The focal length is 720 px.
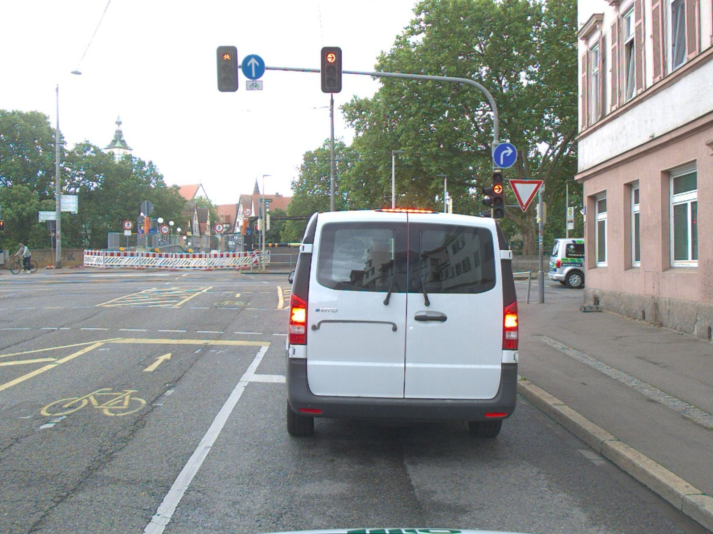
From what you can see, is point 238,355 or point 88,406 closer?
point 88,406

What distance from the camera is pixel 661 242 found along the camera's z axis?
14062 mm

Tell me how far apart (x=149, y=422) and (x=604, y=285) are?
45.1ft

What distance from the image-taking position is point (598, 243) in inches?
744

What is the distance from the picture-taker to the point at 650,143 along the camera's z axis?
14.3 meters

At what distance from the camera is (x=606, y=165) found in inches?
670

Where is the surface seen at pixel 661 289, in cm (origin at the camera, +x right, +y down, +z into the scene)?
(601, 42, 1411)

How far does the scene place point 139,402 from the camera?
7.49 m

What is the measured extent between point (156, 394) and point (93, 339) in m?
4.70

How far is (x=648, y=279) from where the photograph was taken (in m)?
14.8

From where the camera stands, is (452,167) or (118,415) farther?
(452,167)

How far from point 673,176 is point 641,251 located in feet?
5.85

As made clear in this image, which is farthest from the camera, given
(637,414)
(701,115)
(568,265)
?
(568,265)

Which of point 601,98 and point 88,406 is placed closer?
point 88,406

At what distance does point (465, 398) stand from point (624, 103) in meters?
12.7

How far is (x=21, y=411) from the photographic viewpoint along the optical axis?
6973 mm

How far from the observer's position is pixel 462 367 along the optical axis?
17.8 ft

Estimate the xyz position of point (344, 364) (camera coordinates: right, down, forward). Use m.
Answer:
(-0.09, 0.70, 5.45)

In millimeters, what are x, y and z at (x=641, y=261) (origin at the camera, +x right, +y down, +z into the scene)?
(6127, -114, 15351)

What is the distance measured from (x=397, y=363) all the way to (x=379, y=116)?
4096 centimetres

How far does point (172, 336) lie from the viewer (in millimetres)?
12672

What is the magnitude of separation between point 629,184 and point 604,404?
10121 millimetres

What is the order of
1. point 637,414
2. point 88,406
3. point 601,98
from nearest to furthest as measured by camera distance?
point 637,414, point 88,406, point 601,98
